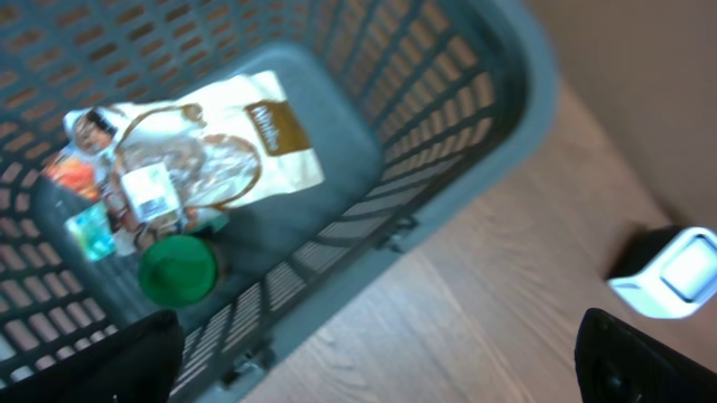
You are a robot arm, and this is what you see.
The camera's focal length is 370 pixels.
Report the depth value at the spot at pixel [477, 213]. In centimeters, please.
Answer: 52.4
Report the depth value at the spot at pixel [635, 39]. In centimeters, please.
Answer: 50.5
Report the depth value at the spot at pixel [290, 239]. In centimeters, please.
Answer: 43.1
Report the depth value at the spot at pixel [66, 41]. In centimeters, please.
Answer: 27.9
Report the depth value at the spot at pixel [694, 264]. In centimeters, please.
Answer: 49.3
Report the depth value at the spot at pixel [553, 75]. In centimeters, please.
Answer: 23.7
